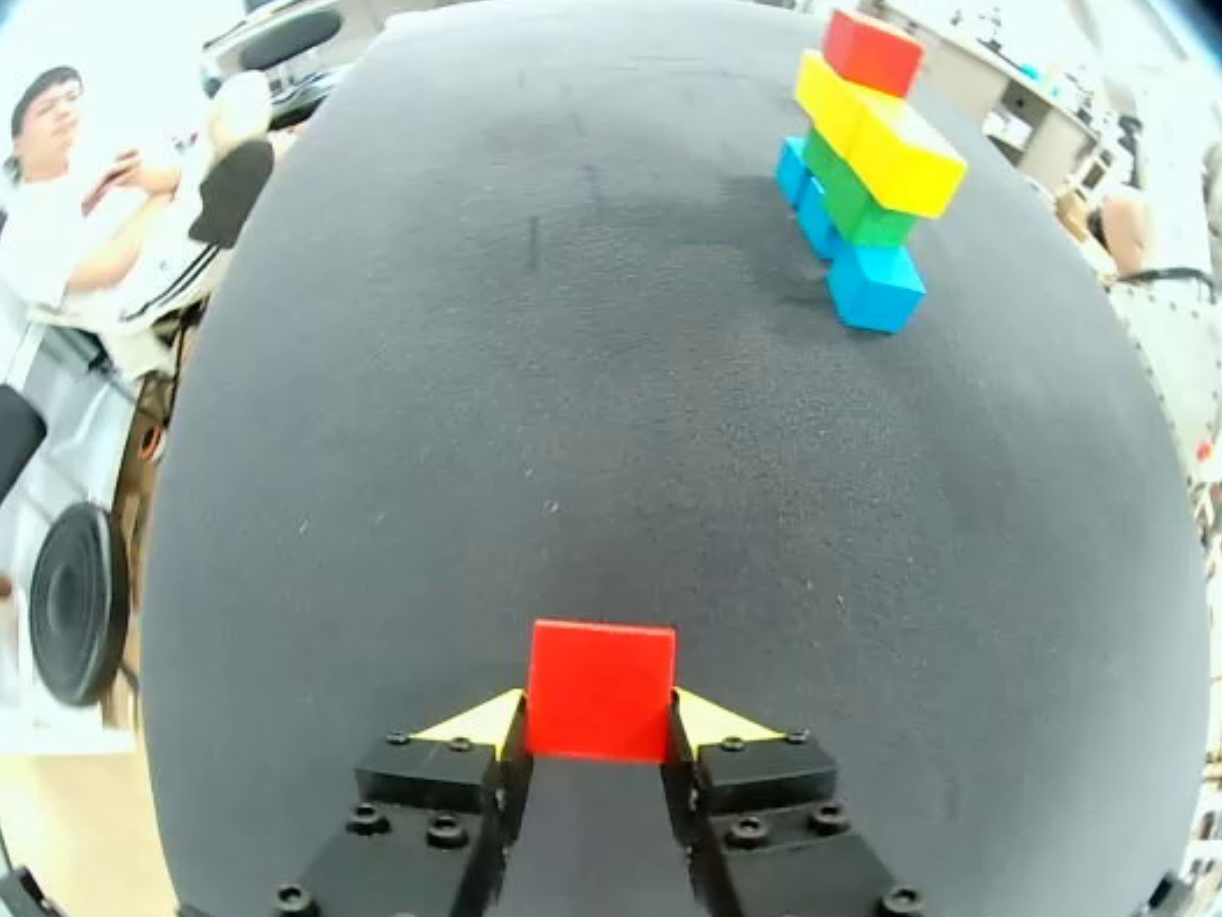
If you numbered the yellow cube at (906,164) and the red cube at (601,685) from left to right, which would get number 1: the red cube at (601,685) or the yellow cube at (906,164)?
the red cube

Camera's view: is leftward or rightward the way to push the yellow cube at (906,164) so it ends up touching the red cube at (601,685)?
leftward

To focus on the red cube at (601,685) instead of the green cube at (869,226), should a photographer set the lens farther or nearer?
nearer

